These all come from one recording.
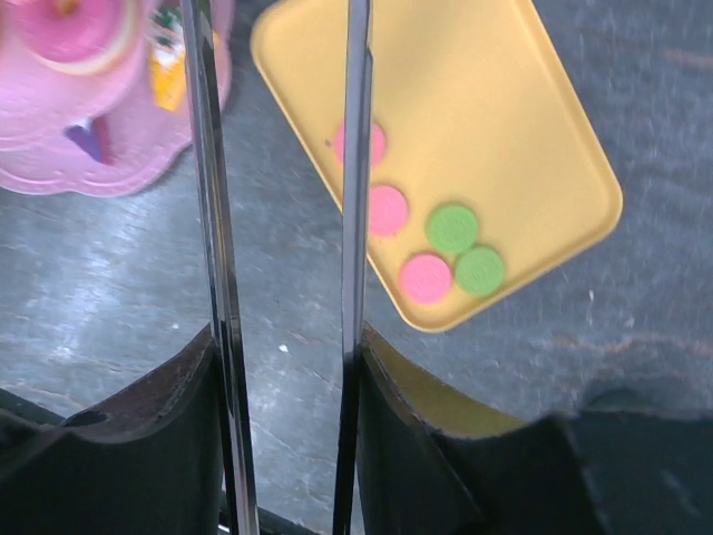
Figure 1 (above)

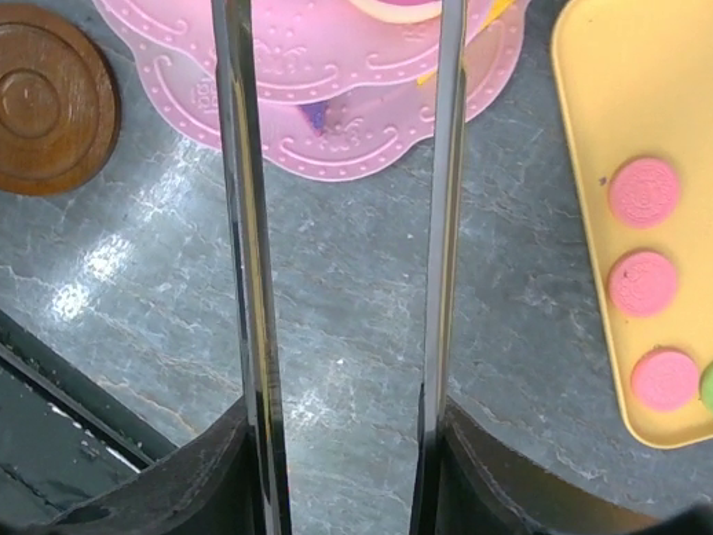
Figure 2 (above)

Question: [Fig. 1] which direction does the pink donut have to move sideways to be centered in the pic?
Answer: right

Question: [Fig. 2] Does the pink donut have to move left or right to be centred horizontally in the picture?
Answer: left

